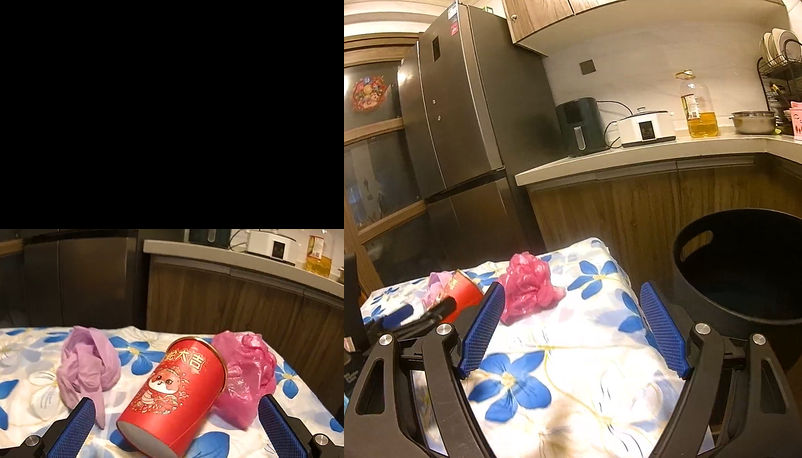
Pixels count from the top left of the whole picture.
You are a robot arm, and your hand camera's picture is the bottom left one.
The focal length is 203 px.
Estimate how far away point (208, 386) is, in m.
0.14
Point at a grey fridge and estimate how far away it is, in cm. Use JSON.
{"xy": [93, 232], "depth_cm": 62.6}
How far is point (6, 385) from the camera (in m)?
0.17
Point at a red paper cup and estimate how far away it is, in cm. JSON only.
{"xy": [176, 400], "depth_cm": 12.6}
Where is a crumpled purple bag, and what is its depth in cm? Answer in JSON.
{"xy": [88, 366], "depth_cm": 18.9}
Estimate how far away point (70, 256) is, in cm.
69.4
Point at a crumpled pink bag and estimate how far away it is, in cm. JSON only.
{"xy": [246, 377], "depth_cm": 18.8}
